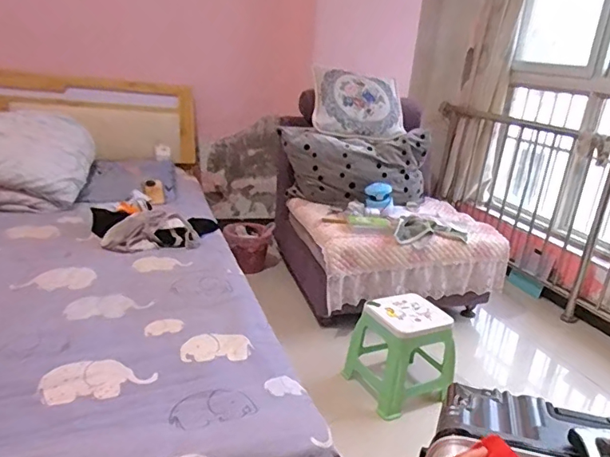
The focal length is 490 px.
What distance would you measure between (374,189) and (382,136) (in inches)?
12.53

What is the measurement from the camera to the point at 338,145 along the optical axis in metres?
2.388

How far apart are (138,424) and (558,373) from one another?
2212 mm

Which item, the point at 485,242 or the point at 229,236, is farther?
the point at 229,236

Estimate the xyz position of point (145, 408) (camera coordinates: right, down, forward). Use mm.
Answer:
(-300, 345, 947)

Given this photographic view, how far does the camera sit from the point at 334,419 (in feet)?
4.967

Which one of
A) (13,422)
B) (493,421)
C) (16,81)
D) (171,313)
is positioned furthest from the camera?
(16,81)

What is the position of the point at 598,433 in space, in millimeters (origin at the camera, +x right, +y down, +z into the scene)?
(317, 221, 478)

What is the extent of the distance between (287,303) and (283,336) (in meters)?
0.191

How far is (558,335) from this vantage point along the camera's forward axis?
7.819ft

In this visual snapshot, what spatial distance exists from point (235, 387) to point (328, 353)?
1112 millimetres

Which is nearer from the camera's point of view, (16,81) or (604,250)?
(604,250)

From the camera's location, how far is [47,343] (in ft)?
3.811

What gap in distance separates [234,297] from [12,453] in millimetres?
683

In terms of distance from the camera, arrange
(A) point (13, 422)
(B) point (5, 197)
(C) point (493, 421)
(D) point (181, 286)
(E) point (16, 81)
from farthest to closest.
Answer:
(E) point (16, 81)
(B) point (5, 197)
(D) point (181, 286)
(A) point (13, 422)
(C) point (493, 421)

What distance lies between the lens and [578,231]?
235.5 cm

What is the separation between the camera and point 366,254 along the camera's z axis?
196.1 centimetres

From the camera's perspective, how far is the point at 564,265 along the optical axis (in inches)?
94.65

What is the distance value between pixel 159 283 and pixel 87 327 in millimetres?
283

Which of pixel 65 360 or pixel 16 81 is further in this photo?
pixel 16 81

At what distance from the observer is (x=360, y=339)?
5.707 feet

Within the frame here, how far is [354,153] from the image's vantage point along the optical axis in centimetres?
236.6

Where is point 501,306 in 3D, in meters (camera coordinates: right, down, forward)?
(1.103, 0.436, 2.608)
